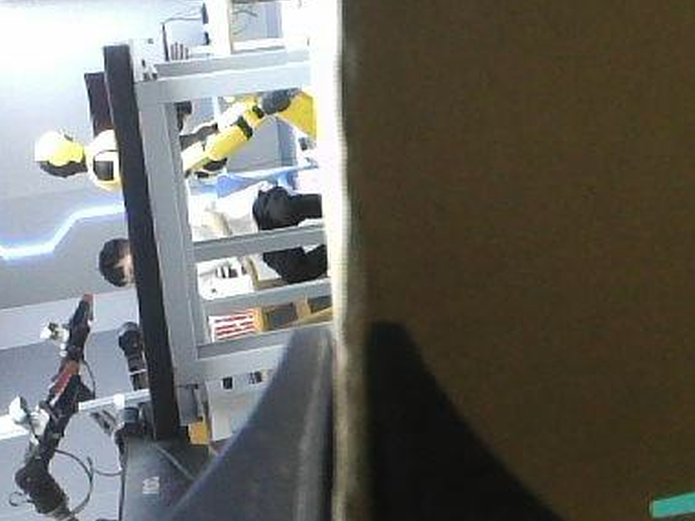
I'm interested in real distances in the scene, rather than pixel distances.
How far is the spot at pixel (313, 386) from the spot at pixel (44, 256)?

It comes to 5.76 meters.

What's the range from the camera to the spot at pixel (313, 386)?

Roughly 0.10 meters.

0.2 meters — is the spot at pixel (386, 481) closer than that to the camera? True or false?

True.

